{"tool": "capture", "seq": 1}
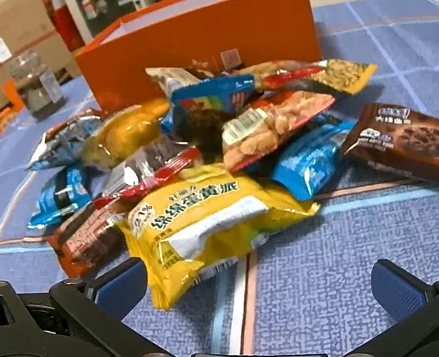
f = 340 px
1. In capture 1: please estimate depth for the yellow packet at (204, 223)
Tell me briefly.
Looks like 7.3 inches.
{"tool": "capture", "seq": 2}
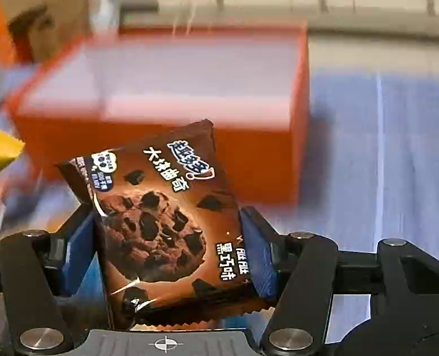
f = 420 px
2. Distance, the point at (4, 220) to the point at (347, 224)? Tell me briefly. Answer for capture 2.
Roughly 11.7 inches in a straight line.
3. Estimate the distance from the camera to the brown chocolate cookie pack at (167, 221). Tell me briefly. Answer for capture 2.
4.9 inches or so.
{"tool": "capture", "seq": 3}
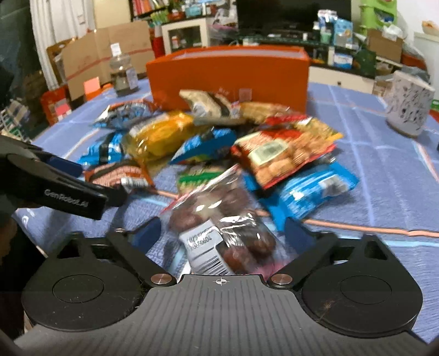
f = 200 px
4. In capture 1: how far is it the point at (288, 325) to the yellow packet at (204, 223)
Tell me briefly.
Around 2.8 inches.
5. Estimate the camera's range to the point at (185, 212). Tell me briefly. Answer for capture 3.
Estimated at 5.7 inches.
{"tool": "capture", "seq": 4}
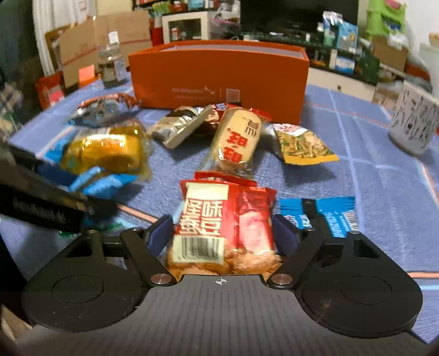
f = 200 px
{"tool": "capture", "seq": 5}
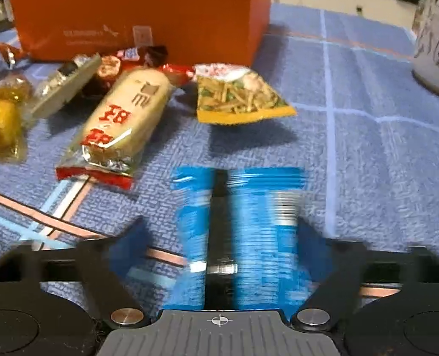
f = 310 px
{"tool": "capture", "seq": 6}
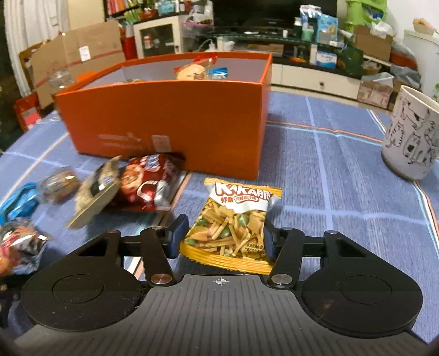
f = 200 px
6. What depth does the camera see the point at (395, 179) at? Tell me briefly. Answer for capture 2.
Roughly 14.7 inches from the viewpoint.
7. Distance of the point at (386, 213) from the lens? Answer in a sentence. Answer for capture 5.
That's 6.7 inches.
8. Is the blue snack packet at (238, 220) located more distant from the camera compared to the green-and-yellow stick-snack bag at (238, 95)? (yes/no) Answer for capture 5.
no
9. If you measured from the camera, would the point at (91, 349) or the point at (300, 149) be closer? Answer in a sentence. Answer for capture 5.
Pretty sure it's the point at (91, 349).
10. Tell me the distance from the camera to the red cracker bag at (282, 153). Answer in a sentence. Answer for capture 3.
I'd say 7.0 inches.
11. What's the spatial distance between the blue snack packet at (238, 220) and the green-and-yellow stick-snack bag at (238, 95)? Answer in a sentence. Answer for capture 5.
It's about 4.3 inches.
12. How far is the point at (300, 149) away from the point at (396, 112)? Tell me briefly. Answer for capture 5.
Approximately 4.4 inches.
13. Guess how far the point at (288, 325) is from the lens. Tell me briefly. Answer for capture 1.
Close to 6.6 inches.
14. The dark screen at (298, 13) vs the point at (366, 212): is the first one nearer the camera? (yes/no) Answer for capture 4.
no
